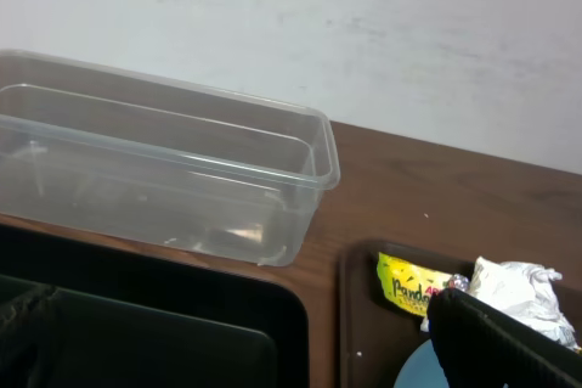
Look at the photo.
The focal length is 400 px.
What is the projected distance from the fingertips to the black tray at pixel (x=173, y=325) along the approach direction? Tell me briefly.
Around 12.3 cm to go.

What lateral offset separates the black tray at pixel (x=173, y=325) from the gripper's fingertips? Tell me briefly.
Should be 5.0 cm to the left.

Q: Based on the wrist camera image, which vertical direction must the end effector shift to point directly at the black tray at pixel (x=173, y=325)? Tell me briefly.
In the picture, down.

